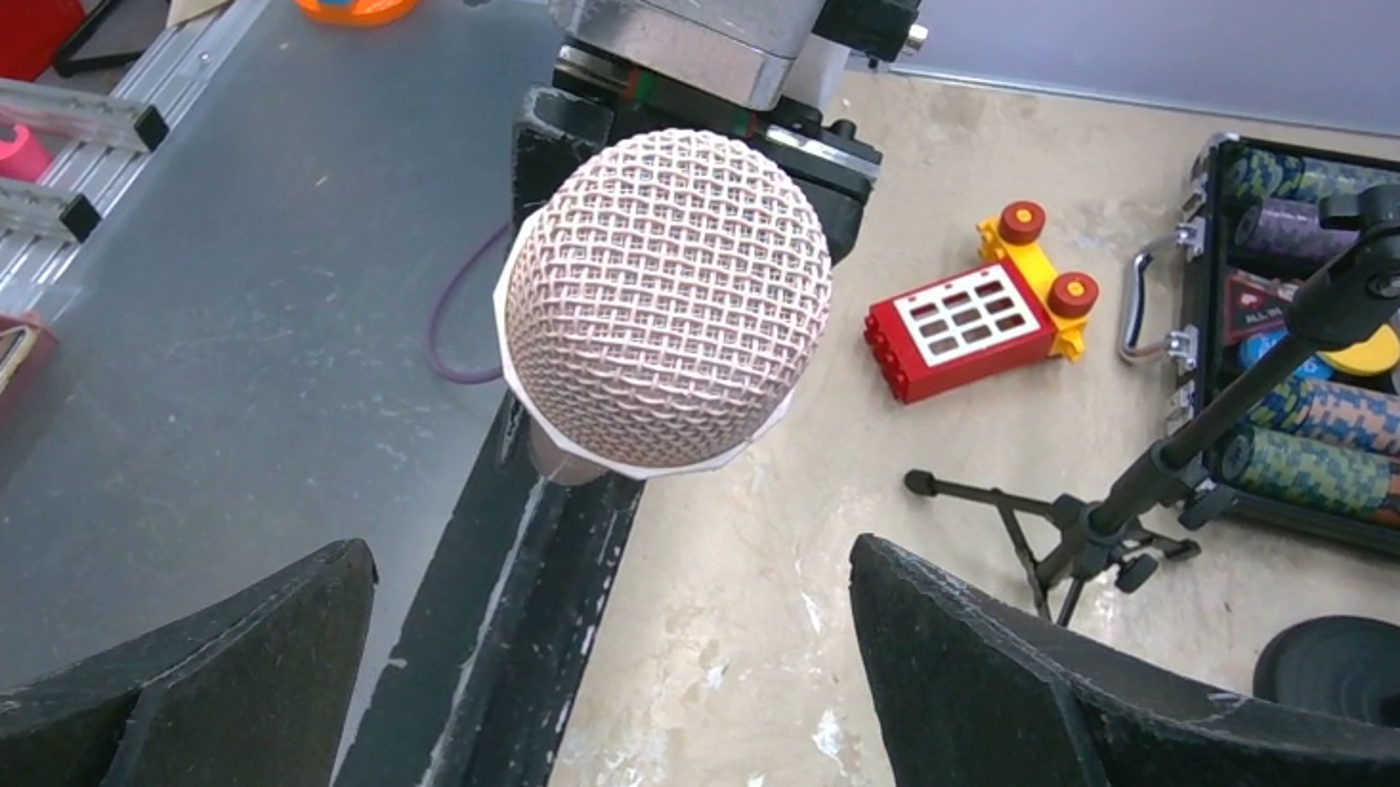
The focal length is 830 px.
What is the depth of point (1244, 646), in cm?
45.7
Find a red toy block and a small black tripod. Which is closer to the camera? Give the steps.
Red toy block: pixel (967, 329), depth ~ 52.5 cm
Small black tripod: pixel (1351, 297), depth ~ 23.8 cm
Depths: 23.8 < 52.5
Closer to the camera: small black tripod
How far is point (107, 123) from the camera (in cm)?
71.9
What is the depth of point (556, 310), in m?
0.106
